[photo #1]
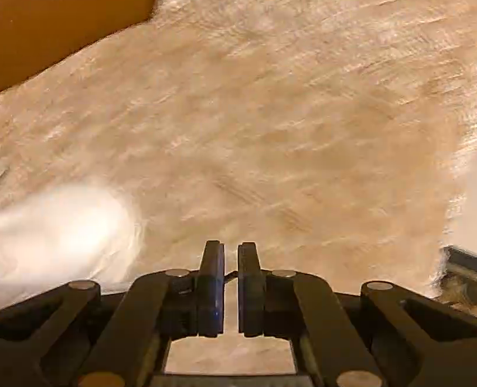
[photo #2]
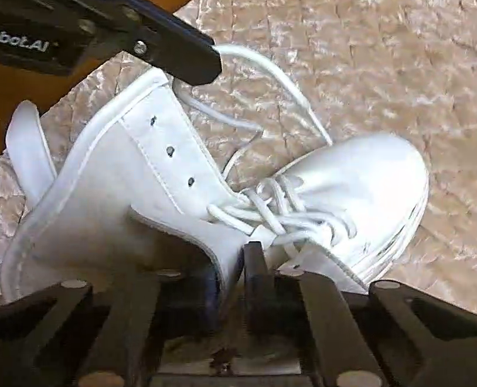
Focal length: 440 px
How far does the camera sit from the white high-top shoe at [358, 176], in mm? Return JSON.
{"estimate_mm": 281}
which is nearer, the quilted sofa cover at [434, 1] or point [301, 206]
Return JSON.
{"estimate": "point [301, 206]"}
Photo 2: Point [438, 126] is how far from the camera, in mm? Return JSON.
{"estimate_mm": 387}
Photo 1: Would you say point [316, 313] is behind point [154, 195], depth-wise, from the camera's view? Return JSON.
{"estimate": false}
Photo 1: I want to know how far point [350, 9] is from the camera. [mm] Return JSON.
{"estimate_mm": 568}
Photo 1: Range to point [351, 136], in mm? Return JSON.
{"estimate_mm": 492}
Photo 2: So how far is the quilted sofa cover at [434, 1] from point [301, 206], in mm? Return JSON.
{"estimate_mm": 422}
